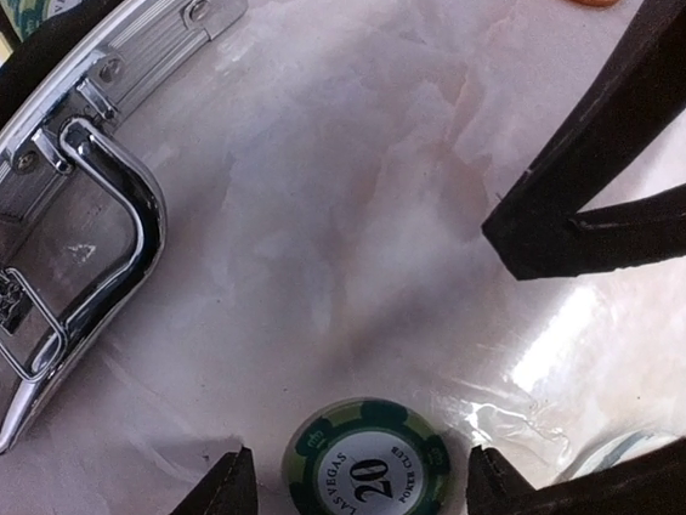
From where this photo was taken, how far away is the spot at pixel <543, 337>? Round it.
Looking through the camera, the spot at pixel <543, 337> is about 0.10 m away.
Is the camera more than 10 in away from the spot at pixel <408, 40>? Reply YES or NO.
NO.
